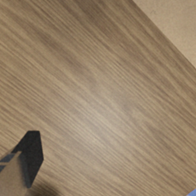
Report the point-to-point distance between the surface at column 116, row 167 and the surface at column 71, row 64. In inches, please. 4.9 in
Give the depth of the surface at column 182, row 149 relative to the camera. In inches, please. 8.6 in
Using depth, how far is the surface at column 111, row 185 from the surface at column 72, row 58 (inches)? 6.0 in
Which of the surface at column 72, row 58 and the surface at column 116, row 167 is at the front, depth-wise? the surface at column 72, row 58
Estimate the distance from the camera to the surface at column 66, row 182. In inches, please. 9.3 in
